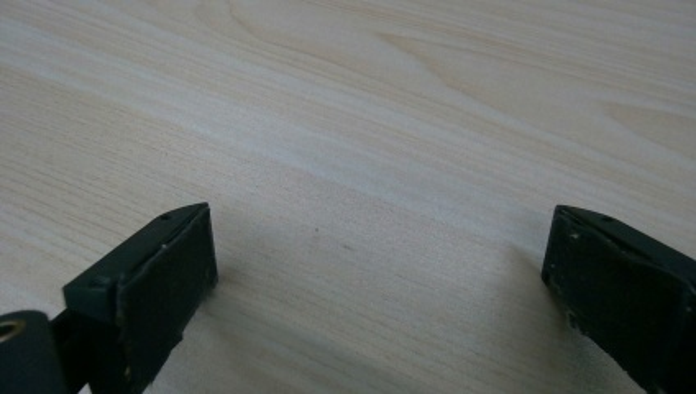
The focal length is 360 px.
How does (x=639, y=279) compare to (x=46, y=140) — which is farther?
(x=46, y=140)

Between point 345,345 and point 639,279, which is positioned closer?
point 639,279

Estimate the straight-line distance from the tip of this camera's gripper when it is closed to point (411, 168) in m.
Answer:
0.024

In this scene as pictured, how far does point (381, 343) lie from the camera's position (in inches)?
3.86

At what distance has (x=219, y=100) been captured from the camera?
0.434 feet

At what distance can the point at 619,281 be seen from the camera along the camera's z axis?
6.8 cm

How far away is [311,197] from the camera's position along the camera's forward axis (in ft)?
0.386

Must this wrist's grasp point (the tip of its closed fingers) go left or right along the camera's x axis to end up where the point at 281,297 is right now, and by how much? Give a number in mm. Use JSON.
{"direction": "left", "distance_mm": 28}

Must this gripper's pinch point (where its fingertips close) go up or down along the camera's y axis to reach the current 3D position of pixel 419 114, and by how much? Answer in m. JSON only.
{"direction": "up", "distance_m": 0.038}

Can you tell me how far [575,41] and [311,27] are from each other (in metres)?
0.114

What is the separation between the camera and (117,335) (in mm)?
56

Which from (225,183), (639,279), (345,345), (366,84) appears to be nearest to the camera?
(639,279)

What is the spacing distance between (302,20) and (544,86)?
10.3cm

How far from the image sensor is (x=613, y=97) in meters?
0.139

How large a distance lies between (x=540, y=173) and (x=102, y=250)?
0.471 ft

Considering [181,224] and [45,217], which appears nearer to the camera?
[181,224]

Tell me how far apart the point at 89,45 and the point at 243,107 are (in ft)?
0.239

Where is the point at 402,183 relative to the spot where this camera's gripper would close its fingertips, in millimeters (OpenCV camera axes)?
(10, -11, 9)

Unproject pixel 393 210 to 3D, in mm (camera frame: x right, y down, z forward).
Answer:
(15, 5, 116)

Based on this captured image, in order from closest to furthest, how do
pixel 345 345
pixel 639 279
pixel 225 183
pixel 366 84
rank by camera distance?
pixel 639 279 → pixel 345 345 → pixel 225 183 → pixel 366 84

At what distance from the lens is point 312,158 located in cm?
12.4

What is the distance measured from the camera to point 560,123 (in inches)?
5.25

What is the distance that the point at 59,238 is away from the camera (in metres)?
0.104

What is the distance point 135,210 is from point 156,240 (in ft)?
0.176

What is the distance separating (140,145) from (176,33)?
0.055 m

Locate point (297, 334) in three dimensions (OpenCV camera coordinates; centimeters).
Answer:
(-1.4, 3.8, 9.9)

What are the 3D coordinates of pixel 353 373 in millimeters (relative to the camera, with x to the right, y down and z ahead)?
(2, 47, 95)
